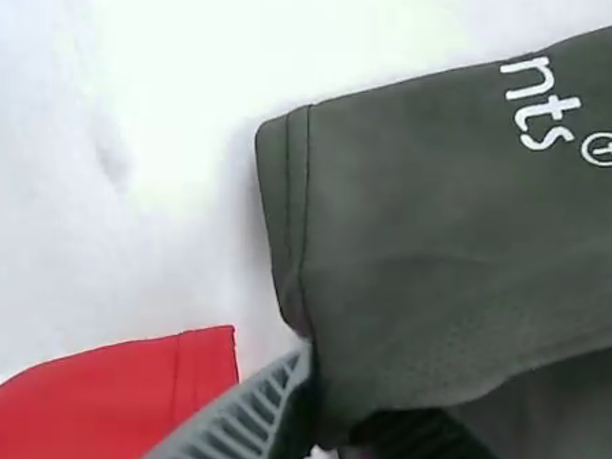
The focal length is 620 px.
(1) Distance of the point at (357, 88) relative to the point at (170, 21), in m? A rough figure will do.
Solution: roughly 0.07 m
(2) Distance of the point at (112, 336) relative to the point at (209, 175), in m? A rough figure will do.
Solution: roughly 0.07 m
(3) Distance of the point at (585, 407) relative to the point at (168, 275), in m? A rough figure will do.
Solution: roughly 0.14 m
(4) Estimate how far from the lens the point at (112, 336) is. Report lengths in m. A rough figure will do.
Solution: Its depth is about 0.22 m.
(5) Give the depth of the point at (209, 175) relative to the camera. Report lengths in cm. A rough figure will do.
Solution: It's roughly 21 cm from the lens.
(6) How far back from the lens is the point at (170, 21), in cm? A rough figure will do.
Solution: Somewhere near 22 cm.
